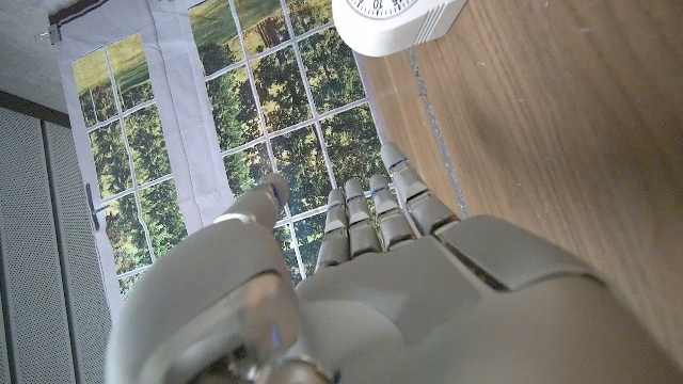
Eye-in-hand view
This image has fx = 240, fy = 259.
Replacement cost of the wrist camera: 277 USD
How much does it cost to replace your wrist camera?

277 USD

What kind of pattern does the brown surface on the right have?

Wood grain

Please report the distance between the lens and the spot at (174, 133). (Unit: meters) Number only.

0.640

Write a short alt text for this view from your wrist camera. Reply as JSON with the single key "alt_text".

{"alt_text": "A robot hand reaching out beside a wooden surface, with a printed scene of paned windows and greenery behind it."}

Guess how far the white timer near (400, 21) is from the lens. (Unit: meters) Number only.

0.172

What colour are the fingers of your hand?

The fingers are mostly grey.

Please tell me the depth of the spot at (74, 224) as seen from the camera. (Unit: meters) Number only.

1.184

